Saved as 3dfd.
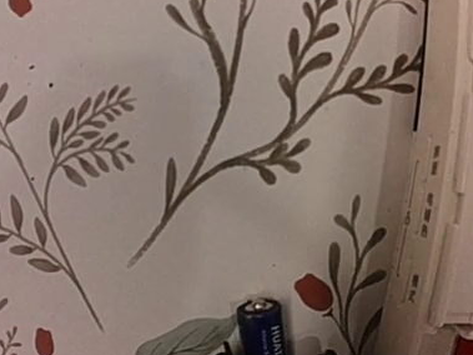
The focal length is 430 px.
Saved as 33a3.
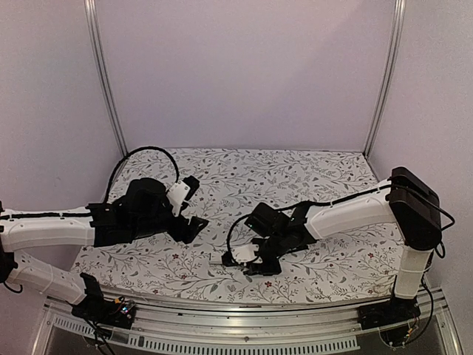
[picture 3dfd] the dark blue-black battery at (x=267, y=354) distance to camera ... 8.9 centimeters
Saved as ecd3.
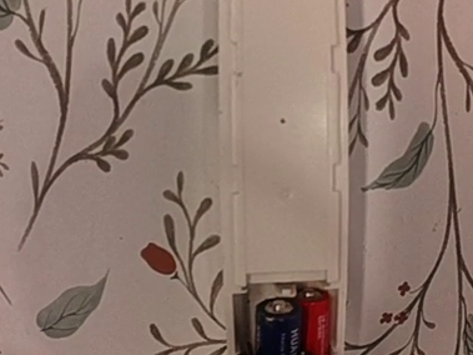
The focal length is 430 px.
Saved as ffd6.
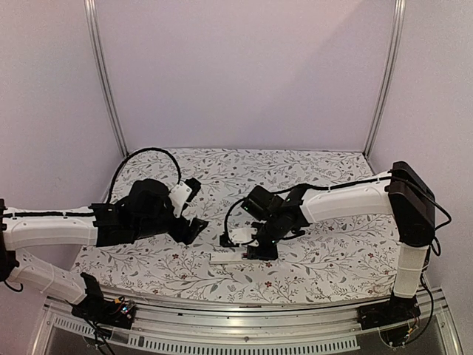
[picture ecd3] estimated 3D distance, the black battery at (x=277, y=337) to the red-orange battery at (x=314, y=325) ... 1.1 centimeters
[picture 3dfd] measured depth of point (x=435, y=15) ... 8.7 centimeters
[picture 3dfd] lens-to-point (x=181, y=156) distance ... 9.7 centimeters
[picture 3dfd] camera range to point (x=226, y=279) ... 9.8 centimeters
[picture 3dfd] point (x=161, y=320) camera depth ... 9.8 centimeters
